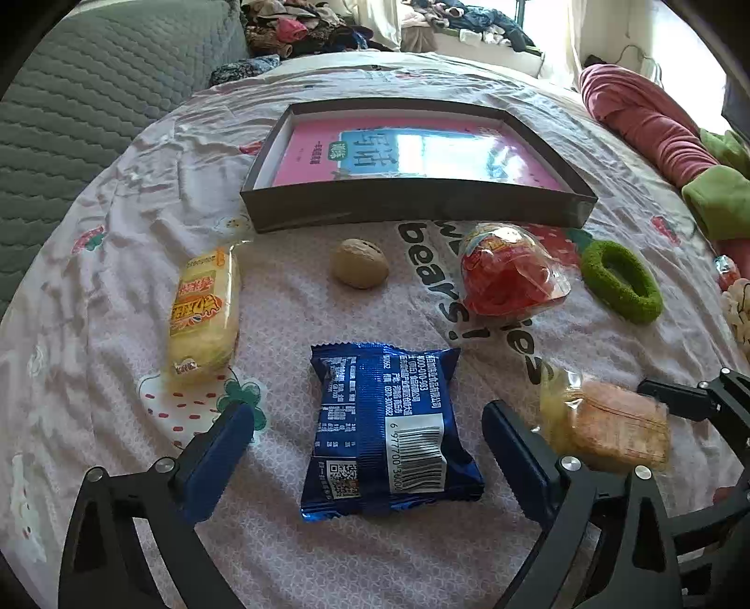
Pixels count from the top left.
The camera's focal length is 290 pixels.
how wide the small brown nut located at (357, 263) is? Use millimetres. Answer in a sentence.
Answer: Measured across, the small brown nut located at (357, 263) comes to 35 millimetres.
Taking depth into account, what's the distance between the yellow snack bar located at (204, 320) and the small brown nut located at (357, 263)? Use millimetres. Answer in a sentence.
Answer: The direct distance between the yellow snack bar located at (204, 320) and the small brown nut located at (357, 263) works out to 90 millimetres.
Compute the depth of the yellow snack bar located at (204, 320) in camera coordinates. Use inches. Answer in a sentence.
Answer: The distance from the camera to the yellow snack bar located at (204, 320) is 5.1 inches.
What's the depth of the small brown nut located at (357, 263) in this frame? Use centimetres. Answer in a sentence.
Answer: From the lens, the small brown nut located at (357, 263) is about 16.5 centimetres away.
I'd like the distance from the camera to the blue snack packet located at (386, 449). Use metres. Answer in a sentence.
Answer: Relative to the camera, the blue snack packet located at (386, 449) sits at a depth of 0.098 metres.
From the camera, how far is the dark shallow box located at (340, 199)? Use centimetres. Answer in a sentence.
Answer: The estimated depth of the dark shallow box located at (340, 199) from the camera is 19.3 centimetres.
